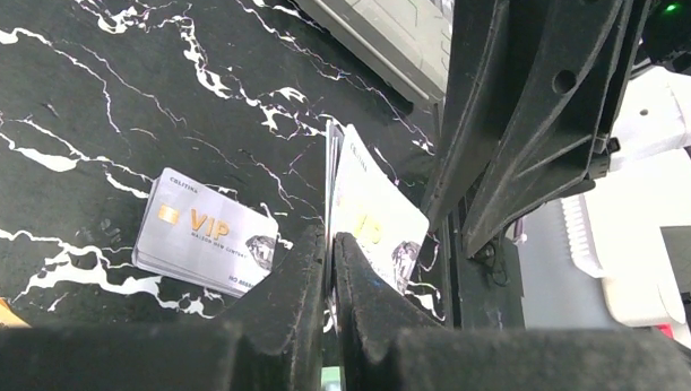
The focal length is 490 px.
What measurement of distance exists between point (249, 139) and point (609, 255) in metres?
0.65

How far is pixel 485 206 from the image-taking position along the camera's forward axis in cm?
19.6

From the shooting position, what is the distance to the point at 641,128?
0.44m

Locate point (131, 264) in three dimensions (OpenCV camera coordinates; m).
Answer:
(-0.114, 0.037, 0.258)

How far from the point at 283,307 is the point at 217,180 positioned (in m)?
0.24

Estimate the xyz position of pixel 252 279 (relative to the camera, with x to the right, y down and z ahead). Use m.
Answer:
(-0.057, 0.052, 0.302)

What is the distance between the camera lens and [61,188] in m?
0.24

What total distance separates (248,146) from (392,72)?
0.656 feet

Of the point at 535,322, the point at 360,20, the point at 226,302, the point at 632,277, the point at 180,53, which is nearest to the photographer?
the point at 226,302

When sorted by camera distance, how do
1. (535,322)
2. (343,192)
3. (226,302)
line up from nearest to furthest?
(343,192), (226,302), (535,322)

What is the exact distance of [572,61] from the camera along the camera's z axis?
181 millimetres

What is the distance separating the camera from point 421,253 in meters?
0.45

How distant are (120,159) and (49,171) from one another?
0.125ft

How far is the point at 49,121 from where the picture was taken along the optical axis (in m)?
0.25

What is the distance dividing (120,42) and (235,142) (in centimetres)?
9.5

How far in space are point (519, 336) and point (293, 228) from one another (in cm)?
32.0

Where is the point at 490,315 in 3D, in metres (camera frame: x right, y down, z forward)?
(0.147, 0.122, 0.503)

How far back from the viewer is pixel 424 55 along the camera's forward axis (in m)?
0.48

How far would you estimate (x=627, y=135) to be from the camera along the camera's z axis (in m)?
0.45

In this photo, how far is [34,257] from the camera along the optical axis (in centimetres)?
22.7

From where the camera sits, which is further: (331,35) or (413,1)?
(413,1)

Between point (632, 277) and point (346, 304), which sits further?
point (632, 277)
